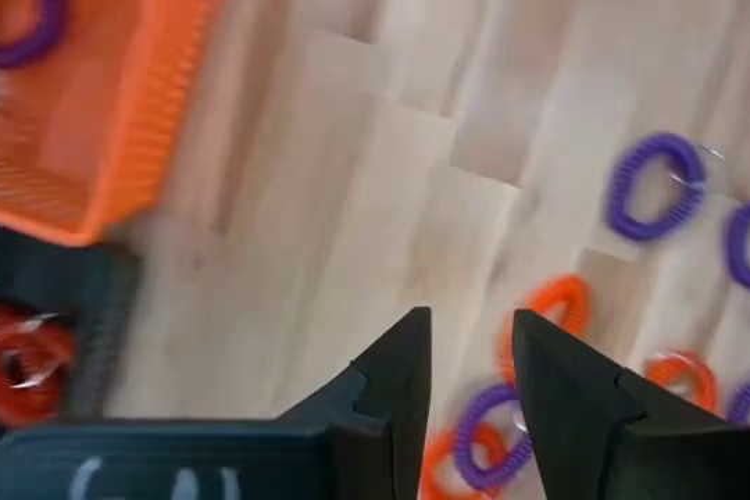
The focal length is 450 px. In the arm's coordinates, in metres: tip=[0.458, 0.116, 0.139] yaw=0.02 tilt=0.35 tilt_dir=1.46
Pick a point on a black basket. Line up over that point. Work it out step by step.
Black basket: at (75, 313)
Spot straight below the gripper: (449, 291)
Offset right in the image ≈ -0.183 m
Offset up in the image ≈ -0.009 m
Image right, in the arm's axes = (cos(yaw), sin(yaw)) = (cos(0.02), sin(0.02)) = (1.000, 0.020)
Image up, in the arm's axes = (-sin(yaw), cos(yaw)) = (-0.020, 1.000)
Move = offset right · image right + offset up · image up = -0.183 · (1.000, 0.020) + (-0.009) · (-0.020, 1.000) = (-0.183, -0.013) m
Goal = tip + move = (0.458, 0.116) + (-0.183, -0.013) = (0.275, 0.103) m
Length of the move = √((-0.183)² + (-0.013)²) = 0.183 m
Lined up before moving (within 0.02 m)? 0.183 ≥ 0.02, so no
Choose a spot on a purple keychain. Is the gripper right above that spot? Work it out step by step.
Purple keychain: at (21, 32)
Spot straight below the gripper: (449, 291)
Offset right in the image ≈ -0.198 m
Offset up in the image ≈ 0.121 m
Image right, in the arm's axes = (cos(yaw), sin(yaw)) = (cos(0.02), sin(0.02)) = (1.000, 0.020)
Image up, in the arm's axes = (-sin(yaw), cos(yaw)) = (-0.020, 1.000)
Move = offset right · image right + offset up · image up = -0.198 · (1.000, 0.020) + 0.121 · (-0.020, 1.000) = (-0.200, 0.117) m
Goal = tip + move = (0.458, 0.116) + (-0.200, 0.117) = (0.258, 0.233) m
Length of the move = √((-0.200)² + 0.117²) = 0.232 m
Lined up (within 0.02 m)? 0.232 ≥ 0.02, so no
